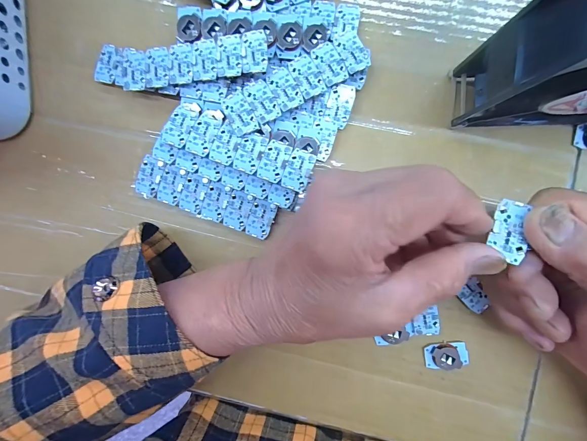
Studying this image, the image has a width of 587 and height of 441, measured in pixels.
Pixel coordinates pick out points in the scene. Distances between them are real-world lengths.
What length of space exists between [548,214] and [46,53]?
0.351 meters

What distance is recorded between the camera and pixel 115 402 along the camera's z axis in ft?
0.533

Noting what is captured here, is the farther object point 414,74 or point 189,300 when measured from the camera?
point 414,74

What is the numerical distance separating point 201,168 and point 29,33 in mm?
182

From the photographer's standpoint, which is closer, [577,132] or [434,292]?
[434,292]

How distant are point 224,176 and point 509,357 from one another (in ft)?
0.800

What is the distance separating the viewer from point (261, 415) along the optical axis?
22.8 centimetres

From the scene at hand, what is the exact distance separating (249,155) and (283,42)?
0.084 metres

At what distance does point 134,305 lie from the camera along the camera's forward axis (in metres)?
0.155

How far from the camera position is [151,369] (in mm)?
154

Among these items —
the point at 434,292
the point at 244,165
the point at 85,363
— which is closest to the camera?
the point at 434,292

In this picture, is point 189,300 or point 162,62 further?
point 162,62

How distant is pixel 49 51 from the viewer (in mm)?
228

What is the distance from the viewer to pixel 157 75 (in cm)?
20.9

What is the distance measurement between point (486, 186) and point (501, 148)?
0.029m

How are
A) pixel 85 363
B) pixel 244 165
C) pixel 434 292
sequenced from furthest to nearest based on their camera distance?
pixel 244 165 → pixel 85 363 → pixel 434 292

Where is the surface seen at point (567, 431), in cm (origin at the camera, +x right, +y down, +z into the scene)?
(19.4, 14.9, 20.5)

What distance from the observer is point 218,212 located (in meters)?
0.217

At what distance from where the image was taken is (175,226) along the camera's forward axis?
22.1 centimetres

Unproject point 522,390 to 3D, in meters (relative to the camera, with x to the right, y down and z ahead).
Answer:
(0.164, 0.122, 0.207)

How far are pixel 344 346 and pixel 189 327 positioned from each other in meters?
0.118

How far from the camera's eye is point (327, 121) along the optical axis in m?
0.211

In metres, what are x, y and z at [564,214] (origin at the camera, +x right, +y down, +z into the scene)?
(0.124, -0.003, 0.132)
